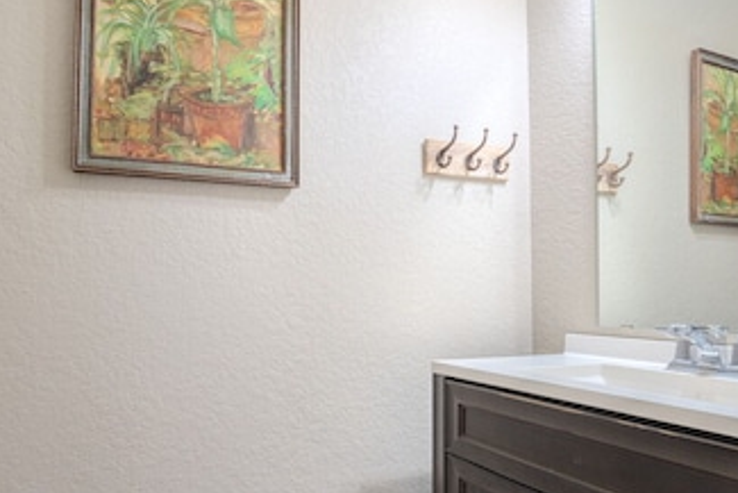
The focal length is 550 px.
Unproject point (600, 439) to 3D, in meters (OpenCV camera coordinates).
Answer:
(0.38, 0.34, 1.03)

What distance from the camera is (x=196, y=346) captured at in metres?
1.26

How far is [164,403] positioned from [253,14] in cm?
99

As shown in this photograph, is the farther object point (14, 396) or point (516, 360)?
point (516, 360)

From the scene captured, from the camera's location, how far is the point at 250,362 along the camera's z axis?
1335mm

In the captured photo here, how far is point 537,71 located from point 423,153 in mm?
481

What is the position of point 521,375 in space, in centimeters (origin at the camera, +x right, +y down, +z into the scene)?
(29, 27, 120)

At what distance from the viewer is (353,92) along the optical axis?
1556mm

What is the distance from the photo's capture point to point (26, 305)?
3.53 feet

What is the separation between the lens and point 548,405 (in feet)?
3.68

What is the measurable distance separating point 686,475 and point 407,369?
0.76 metres

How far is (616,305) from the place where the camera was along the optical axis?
5.37ft

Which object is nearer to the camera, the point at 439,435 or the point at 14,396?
the point at 14,396

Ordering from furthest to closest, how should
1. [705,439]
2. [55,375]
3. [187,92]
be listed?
[187,92], [55,375], [705,439]

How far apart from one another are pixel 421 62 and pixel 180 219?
0.84 metres

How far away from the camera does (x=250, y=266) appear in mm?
1354

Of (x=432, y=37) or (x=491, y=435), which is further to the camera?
(x=432, y=37)

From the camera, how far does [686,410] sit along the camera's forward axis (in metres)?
0.91

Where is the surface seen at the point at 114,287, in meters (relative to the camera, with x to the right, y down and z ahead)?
(-0.60, 0.09, 1.18)

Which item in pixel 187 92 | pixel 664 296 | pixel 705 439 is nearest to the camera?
pixel 705 439

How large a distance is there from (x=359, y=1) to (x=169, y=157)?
2.34ft

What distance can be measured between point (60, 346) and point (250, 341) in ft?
1.50

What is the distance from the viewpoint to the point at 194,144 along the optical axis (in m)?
1.29
